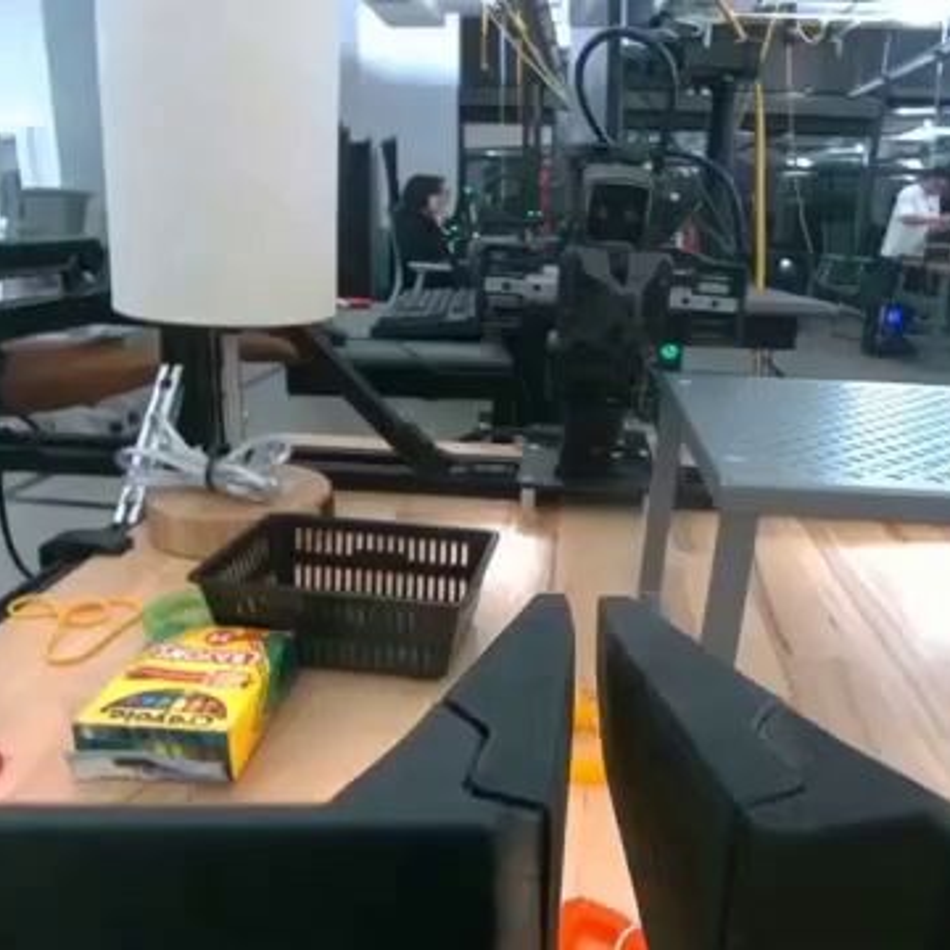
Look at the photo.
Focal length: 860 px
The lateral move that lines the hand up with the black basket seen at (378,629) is 8.4 centimeters to the left.
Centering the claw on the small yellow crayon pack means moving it 16.1 centimeters to the left and 17.7 centimeters down.
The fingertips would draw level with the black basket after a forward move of 30.6 centimeters.
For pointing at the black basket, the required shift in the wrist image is down.
